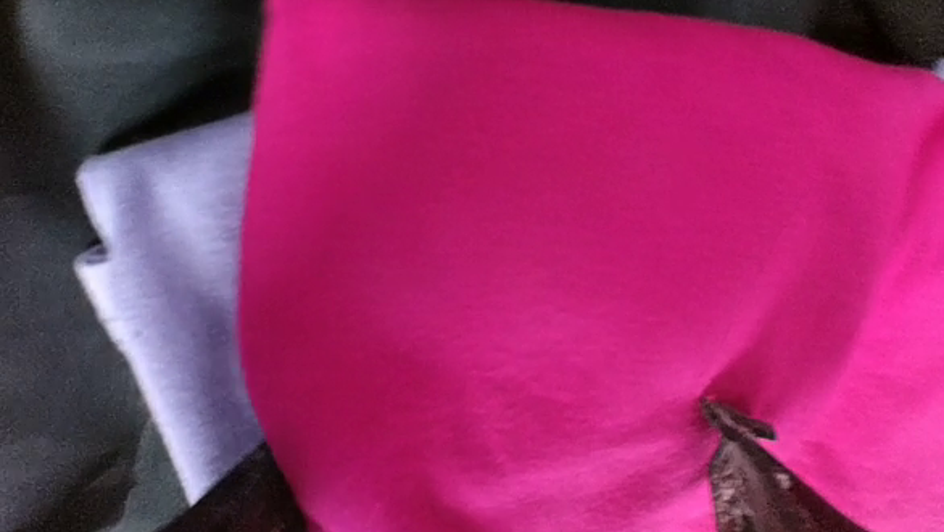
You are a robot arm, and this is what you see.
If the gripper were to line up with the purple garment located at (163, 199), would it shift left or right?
Left
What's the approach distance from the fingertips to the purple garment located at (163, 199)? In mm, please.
Approx. 9 mm
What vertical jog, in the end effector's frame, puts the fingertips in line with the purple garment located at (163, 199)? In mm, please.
Up: 51 mm
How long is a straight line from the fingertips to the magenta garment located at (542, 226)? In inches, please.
Approx. 2.0 in
